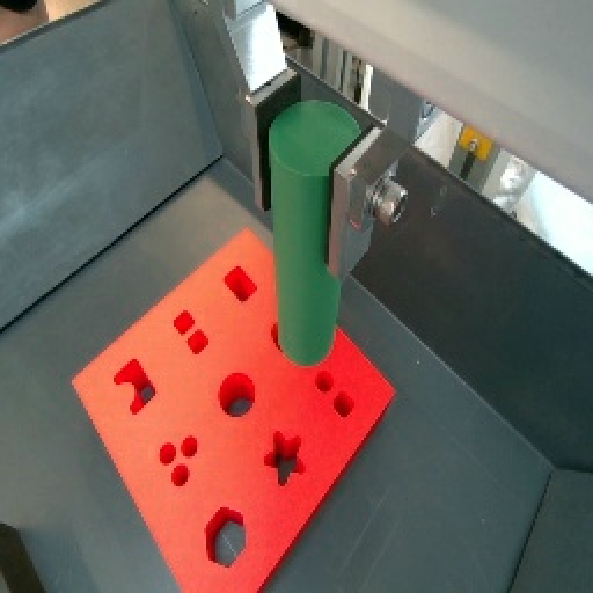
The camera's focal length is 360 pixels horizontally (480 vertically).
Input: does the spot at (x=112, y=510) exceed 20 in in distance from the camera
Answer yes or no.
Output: no
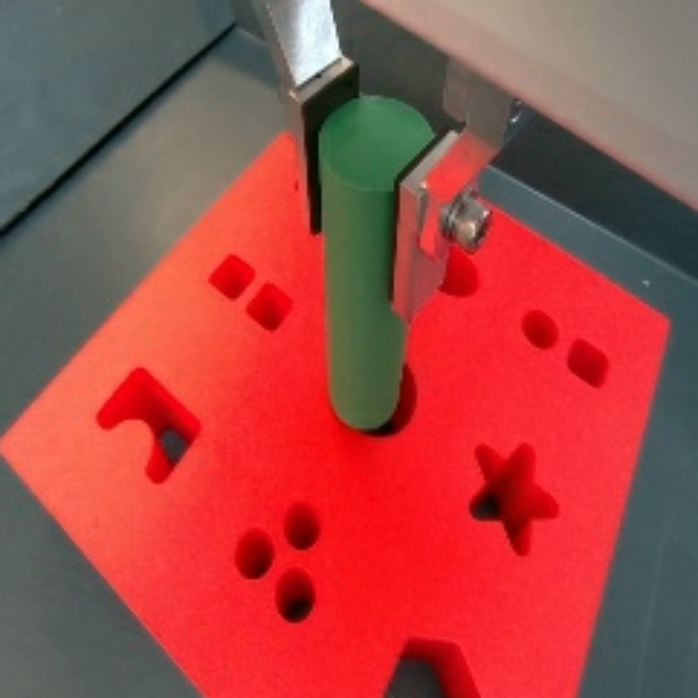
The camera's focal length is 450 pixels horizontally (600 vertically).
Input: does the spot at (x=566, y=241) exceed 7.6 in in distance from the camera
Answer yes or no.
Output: yes
